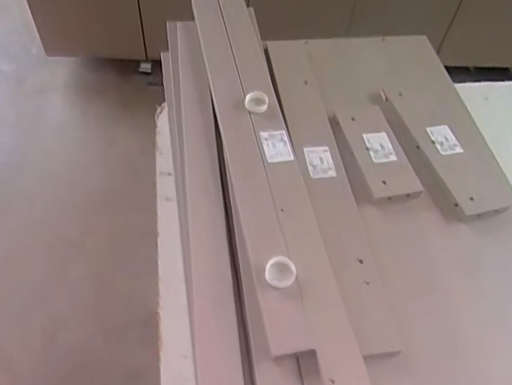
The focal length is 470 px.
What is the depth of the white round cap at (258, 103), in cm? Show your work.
Opposite edges: (244, 101), (268, 101)
Actual size ≈ 4.0 cm
Apparent size = 268 − 244 = 24 px
Depth = focal length × actual size ÷ apparent size = 470 × 4.0 ÷ 24 = 78.3 cm
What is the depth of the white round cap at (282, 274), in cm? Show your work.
Opposite edges: (280, 255), (280, 288)
Actual size ≈ 4.1 cm
Apparent size = 288 − 255 = 33 px
Depth = focal length × actual size ÷ apparent size = 470 × 4.1 ÷ 33 = 58.4 cm
